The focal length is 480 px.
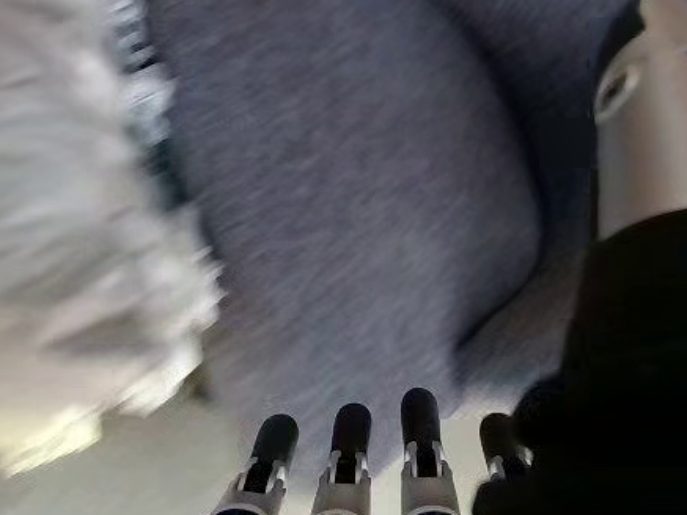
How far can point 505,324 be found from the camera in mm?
474

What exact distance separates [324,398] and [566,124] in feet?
2.023

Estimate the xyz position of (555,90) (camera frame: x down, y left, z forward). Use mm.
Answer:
(-261, -333, 761)

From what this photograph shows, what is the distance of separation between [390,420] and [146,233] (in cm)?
23.2

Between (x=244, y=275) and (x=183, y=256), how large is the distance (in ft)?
0.177

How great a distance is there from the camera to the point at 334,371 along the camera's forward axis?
37.6 cm

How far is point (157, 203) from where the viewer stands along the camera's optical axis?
0.364 m

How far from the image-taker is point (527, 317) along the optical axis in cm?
46.0

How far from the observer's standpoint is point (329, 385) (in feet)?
1.230

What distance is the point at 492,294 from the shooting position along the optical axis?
544 millimetres

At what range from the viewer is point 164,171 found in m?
0.390

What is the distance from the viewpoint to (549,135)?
77.4cm

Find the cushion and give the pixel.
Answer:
(11,233)

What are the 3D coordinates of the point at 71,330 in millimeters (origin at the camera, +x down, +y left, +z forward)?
(51, 182, 342)
